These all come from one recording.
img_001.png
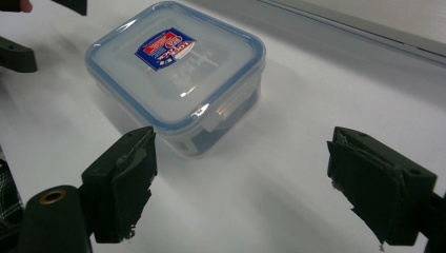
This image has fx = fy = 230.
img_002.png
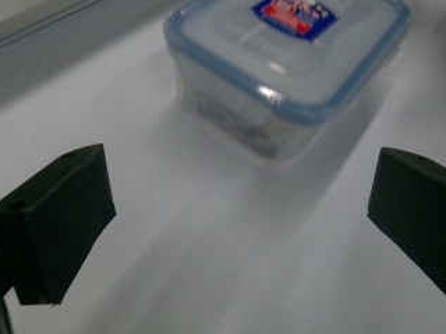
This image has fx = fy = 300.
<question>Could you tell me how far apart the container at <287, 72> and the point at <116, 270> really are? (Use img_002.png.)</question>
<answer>The straight-line distance between the container at <287, 72> and the point at <116, 270> is 11.2 centimeters.</answer>
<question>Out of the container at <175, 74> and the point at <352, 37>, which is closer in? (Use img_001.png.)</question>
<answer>Checking the container at <175, 74> against the point at <352, 37>, the one with less depth is the container at <175, 74>.</answer>
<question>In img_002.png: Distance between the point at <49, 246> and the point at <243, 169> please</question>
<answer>The Euclidean distance from the point at <49, 246> to the point at <243, 169> measures 10.8 centimeters.</answer>
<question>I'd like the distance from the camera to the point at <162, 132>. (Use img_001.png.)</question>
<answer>The depth of the point at <162, 132> is 13.3 centimeters.</answer>
